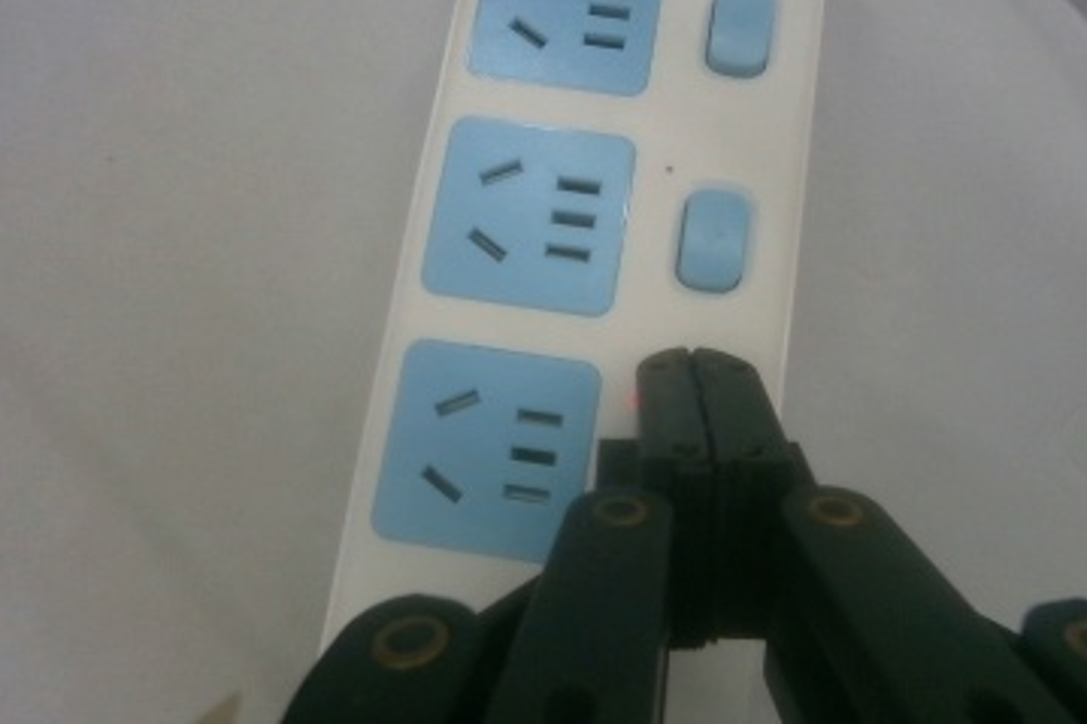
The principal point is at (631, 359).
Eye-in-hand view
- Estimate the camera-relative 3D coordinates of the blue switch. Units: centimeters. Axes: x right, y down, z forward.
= (1.4, -2.0, 11.6)
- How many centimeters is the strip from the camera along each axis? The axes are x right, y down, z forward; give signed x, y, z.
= (-3.3, -3.2, 11.9)
